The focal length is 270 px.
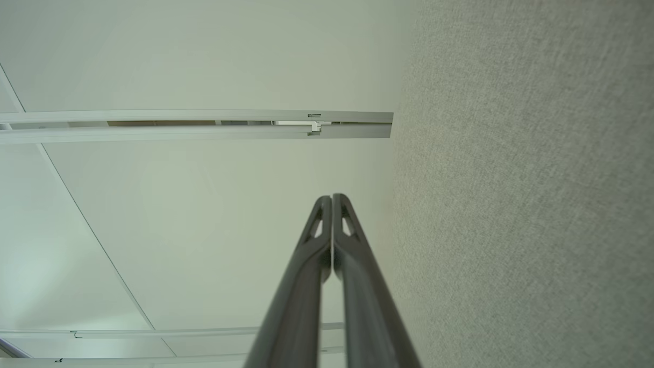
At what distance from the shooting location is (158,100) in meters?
0.68

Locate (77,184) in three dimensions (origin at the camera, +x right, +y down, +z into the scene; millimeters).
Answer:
(-760, 3, 773)

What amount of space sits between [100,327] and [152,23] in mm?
1323

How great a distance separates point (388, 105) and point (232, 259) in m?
0.76

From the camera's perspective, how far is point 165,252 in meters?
0.94

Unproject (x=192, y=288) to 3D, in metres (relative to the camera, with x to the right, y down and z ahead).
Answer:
(-0.538, 0.418, 1.047)

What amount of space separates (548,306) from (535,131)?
100mm

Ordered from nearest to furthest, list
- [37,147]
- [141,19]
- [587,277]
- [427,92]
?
[587,277] < [427,92] < [141,19] < [37,147]

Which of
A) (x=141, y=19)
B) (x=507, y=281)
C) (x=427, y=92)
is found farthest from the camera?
(x=141, y=19)

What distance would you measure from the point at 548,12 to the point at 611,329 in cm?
16.5

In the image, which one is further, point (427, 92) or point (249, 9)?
point (249, 9)

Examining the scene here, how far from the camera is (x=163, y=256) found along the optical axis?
0.94 m

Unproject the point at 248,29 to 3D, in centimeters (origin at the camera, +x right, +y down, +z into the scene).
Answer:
(-18.2, -36.0, 60.5)

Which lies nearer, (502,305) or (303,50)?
(502,305)

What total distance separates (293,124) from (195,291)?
81.1 centimetres

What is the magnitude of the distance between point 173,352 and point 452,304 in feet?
5.04

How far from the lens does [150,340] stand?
1.22 m

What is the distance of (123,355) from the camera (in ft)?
4.20

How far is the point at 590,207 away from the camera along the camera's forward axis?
12.5 centimetres

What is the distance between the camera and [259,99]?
2.278 feet

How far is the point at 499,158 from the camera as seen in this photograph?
0.593 feet

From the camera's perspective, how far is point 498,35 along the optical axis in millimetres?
180

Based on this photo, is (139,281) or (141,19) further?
(139,281)
